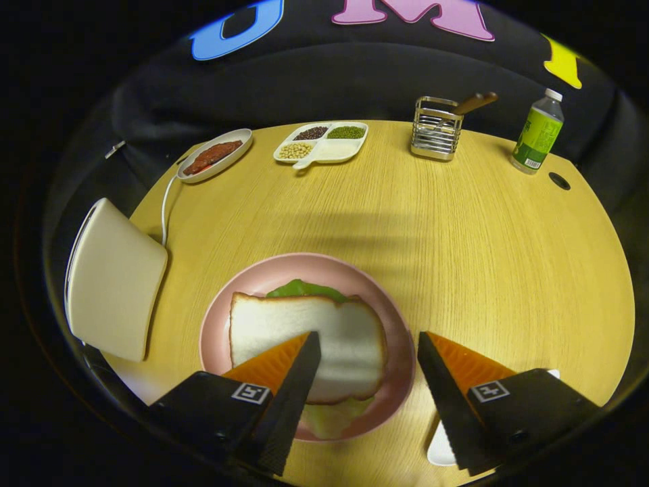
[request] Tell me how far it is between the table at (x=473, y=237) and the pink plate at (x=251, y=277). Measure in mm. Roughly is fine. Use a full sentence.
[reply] The Euclidean distance from the table at (x=473, y=237) to the pink plate at (x=251, y=277) measures 243mm.
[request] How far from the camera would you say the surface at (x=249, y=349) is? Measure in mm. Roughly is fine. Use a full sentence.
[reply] Measured from the camera, the surface at (x=249, y=349) is 158mm away.
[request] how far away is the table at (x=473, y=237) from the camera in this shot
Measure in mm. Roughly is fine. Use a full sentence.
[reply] The distance between the camera and the table at (x=473, y=237) comes out to 208mm.
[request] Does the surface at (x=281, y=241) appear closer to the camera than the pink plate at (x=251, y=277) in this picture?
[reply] no
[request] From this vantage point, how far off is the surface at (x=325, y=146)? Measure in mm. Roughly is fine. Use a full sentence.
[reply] The surface at (x=325, y=146) is at a depth of 351mm.
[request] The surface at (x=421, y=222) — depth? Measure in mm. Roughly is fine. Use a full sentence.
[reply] The distance from the camera to the surface at (x=421, y=222) is 235mm.
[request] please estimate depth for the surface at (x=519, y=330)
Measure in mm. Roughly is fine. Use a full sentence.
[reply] The picture puts the surface at (x=519, y=330) at a depth of 135mm.
